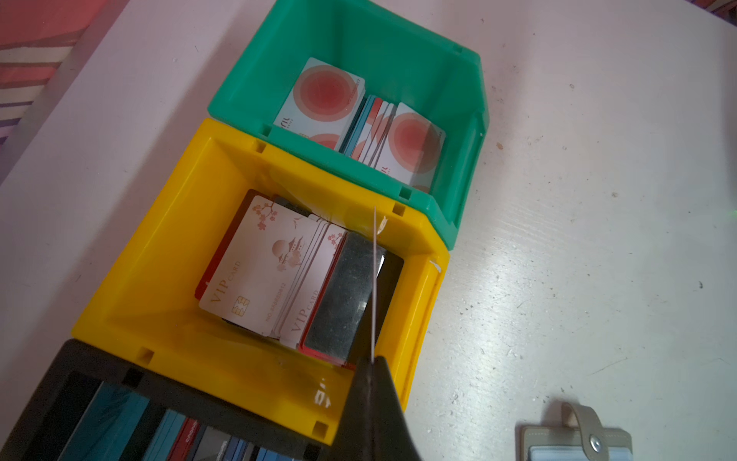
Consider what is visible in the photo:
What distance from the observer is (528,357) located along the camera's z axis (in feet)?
0.75

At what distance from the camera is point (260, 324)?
18.3 centimetres

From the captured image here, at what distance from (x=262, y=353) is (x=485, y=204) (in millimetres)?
222

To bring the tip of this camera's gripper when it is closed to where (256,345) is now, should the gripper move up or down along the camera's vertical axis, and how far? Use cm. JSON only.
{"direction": "down", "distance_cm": 2.3}

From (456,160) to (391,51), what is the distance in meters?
0.09

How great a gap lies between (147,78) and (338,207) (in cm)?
21.4

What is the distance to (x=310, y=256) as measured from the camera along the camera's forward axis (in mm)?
198

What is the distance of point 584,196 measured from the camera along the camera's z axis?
10.63 inches

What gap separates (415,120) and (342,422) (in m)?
0.23

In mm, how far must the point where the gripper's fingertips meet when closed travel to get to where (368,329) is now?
109

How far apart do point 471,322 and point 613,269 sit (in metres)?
0.16

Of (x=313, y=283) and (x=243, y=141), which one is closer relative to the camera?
(x=243, y=141)

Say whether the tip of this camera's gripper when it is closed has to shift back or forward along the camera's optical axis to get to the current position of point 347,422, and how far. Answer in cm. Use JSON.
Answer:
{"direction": "back", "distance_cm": 2.9}

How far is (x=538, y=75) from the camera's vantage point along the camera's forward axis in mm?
293

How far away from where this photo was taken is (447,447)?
203mm

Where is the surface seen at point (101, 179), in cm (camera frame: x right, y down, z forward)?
(-21.4, -3.5, 20.5)

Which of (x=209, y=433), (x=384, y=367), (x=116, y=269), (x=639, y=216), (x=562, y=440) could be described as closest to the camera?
(x=384, y=367)

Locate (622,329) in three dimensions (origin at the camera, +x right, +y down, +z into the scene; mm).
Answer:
(243, 92, 247)

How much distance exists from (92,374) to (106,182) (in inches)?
6.17

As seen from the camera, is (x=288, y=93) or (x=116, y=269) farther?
(x=288, y=93)

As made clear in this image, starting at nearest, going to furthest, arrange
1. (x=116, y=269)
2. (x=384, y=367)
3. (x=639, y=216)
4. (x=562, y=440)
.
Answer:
(x=384, y=367) → (x=116, y=269) → (x=562, y=440) → (x=639, y=216)

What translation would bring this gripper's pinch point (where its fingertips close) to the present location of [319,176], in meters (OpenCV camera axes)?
(-0.029, -0.078, 0.056)

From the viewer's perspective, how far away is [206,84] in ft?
0.76

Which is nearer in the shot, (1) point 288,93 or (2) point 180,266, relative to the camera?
(2) point 180,266

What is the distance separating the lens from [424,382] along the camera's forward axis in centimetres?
21.0

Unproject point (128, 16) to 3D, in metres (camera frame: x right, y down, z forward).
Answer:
(-0.222, -0.180, 0.235)

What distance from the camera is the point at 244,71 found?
6.00 inches
